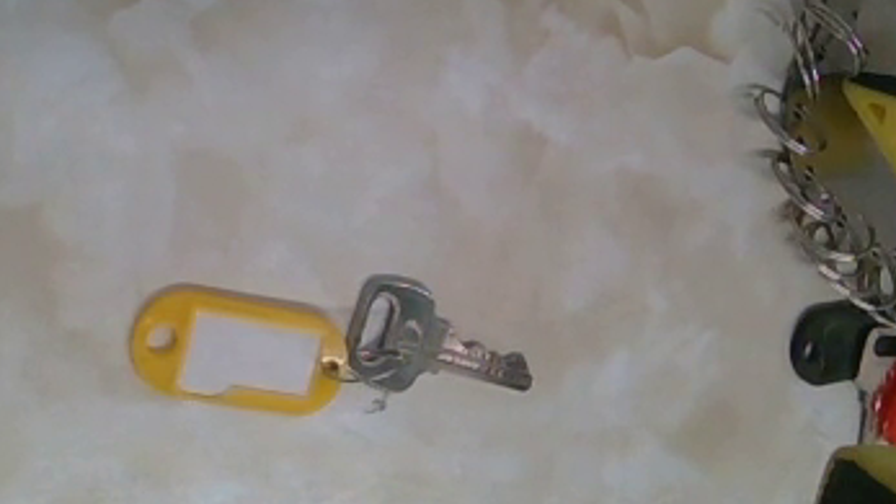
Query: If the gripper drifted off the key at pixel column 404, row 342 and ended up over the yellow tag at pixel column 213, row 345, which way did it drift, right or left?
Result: Left.
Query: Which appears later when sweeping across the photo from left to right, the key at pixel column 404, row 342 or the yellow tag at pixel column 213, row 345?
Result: The key.
